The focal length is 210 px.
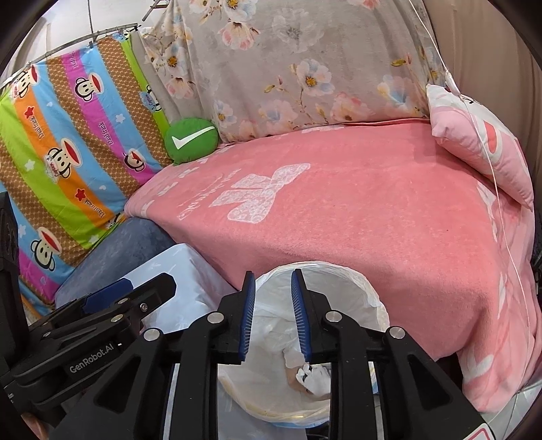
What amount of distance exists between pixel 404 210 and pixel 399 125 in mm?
523

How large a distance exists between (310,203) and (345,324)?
0.379 meters

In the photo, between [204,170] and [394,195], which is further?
[204,170]

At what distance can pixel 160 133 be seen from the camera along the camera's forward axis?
111.3 cm

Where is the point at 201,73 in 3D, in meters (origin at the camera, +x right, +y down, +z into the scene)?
(-0.389, -0.844, 0.873)

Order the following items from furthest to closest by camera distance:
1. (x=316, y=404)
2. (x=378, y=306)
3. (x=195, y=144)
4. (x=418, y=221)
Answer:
(x=195, y=144) > (x=418, y=221) > (x=378, y=306) > (x=316, y=404)

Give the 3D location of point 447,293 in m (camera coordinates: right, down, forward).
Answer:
(0.248, 0.094, 0.209)

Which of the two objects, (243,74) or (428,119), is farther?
(243,74)

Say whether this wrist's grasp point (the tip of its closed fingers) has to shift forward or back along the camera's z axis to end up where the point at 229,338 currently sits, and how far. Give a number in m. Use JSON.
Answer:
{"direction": "back", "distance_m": 0.058}

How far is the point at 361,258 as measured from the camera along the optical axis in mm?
293

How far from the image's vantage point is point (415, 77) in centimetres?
46.3

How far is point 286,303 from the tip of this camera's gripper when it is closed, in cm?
28.2

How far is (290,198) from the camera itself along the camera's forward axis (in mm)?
480

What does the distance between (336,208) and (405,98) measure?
606mm

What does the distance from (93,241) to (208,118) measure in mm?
1017

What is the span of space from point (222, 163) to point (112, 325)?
88.3 cm

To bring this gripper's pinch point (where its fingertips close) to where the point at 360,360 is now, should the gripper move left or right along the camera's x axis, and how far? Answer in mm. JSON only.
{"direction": "right", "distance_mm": 27}

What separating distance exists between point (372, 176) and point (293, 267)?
11.06 inches

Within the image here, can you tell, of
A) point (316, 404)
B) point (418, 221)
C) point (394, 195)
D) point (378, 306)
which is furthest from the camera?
point (394, 195)

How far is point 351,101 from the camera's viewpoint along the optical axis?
68.8 centimetres

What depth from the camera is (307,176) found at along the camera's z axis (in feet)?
1.738

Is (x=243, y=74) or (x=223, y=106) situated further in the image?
(x=223, y=106)

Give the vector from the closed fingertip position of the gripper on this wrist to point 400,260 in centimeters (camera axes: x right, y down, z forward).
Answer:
(18.4, 1.1, 13.2)

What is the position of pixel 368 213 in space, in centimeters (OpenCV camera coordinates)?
(17.5, -2.6, 35.3)

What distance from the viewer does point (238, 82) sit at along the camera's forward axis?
2.770 feet

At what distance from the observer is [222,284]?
21.60 inches

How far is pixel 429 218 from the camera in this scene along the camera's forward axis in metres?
0.287
